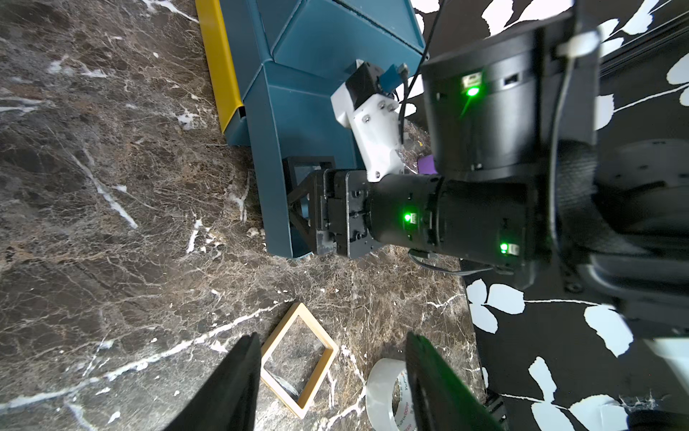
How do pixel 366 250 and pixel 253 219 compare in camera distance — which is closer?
pixel 366 250

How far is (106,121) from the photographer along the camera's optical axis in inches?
10.13

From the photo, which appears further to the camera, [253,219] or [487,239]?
[253,219]

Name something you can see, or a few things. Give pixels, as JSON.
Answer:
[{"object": "black brooch box", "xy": [307, 160]}]

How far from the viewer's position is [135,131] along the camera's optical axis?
0.271m

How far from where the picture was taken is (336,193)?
190mm

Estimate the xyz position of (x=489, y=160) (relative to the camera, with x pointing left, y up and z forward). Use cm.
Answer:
(-7.3, 2.2, 11.7)

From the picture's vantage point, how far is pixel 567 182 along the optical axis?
0.104 meters

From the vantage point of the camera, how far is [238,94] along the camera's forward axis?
0.282 meters

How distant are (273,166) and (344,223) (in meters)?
0.108

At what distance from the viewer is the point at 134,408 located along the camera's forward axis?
8.50 inches

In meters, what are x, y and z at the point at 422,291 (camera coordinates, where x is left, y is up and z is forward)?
(-0.190, -0.174, 0.545)

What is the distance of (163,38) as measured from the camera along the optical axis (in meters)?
0.319

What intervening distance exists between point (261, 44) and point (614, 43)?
0.794 meters

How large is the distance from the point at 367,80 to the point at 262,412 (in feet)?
0.668

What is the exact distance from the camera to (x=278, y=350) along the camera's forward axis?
310 mm

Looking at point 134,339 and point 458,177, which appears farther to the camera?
point 134,339

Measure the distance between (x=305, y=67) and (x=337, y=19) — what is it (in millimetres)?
56
